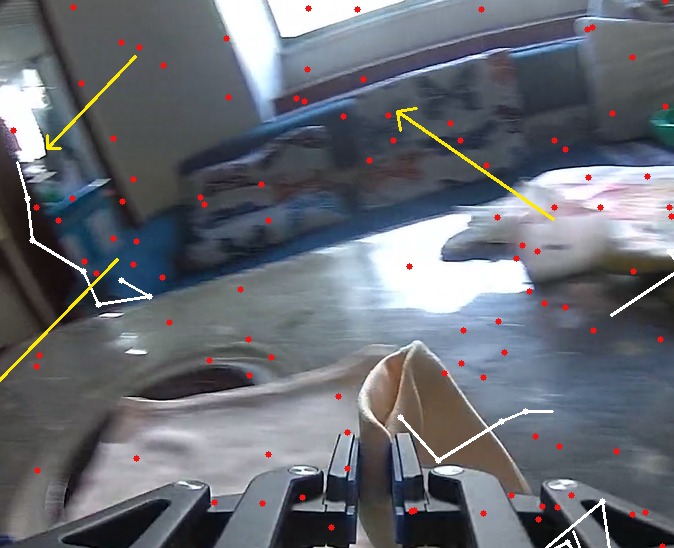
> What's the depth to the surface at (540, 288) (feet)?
Approx. 1.4 feet
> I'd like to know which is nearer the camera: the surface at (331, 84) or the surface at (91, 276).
The surface at (91, 276)
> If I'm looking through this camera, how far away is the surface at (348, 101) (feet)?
Approx. 6.2 feet
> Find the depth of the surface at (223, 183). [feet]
Approx. 6.6 feet
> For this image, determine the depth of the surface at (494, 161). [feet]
Approx. 5.7 feet
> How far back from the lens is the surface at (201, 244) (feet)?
Approx. 6.3 feet
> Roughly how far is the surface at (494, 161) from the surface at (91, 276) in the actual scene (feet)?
Approx. 4.7 feet
